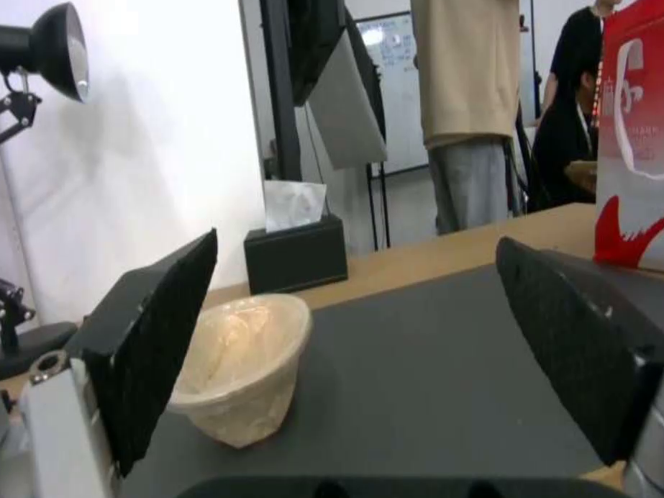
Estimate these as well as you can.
What's the distance from my viewpoint to the surface at 525,358? Answer: approximately 394 mm
farther from camera: the surface at 156,145 or the surface at 376,341? Answer: the surface at 156,145
Estimate how far from the lens the surface at 442,139 is. Answer: approximately 1329 mm
Give an estimate of the distance between the surface at 586,191 and the surface at 376,341. Answer: approximately 1725 mm
Does the gap between the lens and the surface at 593,316 exceed 60 mm? Answer yes or no. Answer: yes
Find out if the surface at 167,165 is farther than 500 mm from the camera
Answer yes or no. Answer: yes
How much distance separates the camera from the surface at 586,191? Answer: approximately 1686 mm
